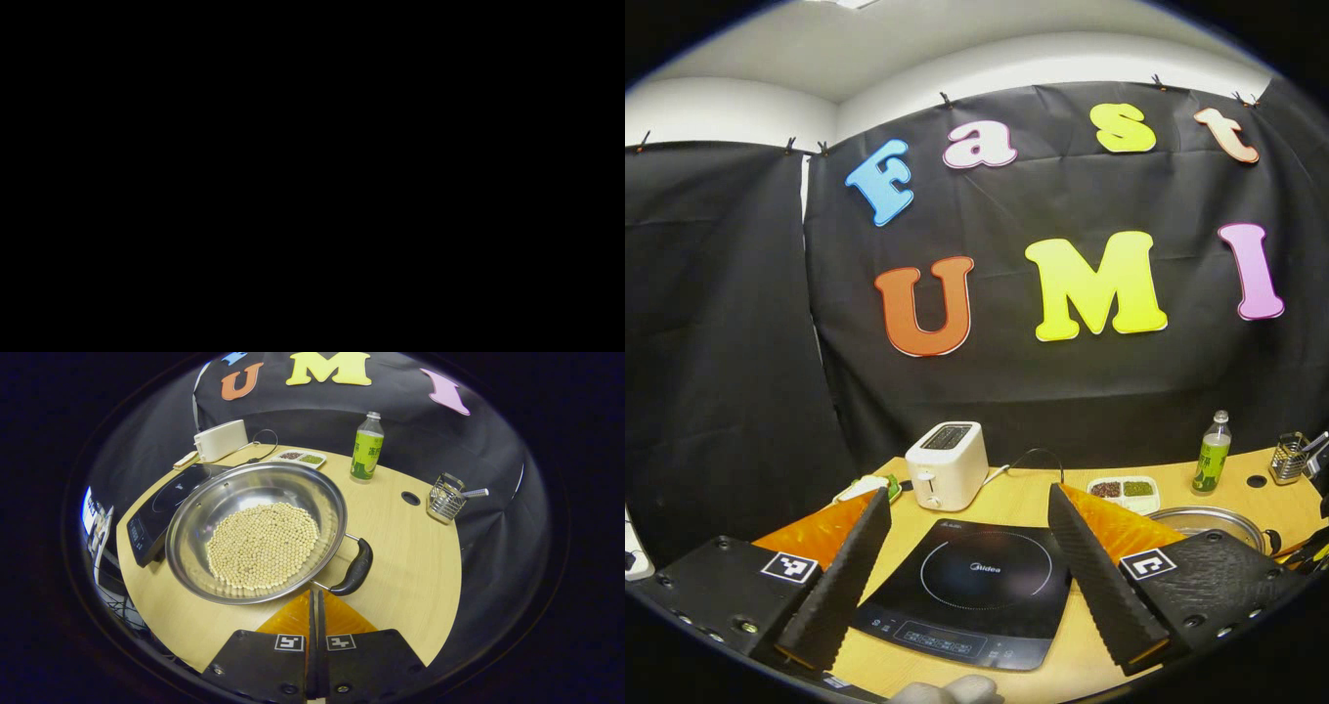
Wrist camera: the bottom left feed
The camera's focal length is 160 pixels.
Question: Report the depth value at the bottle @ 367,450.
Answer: About 11.6 in from the camera.

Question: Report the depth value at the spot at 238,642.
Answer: About 2.2 in from the camera.

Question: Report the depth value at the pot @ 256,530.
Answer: About 9.7 in from the camera.

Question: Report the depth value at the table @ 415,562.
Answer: About 9.2 in from the camera.

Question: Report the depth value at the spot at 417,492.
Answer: About 14.9 in from the camera.

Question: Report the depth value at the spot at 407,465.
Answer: About 19.7 in from the camera.

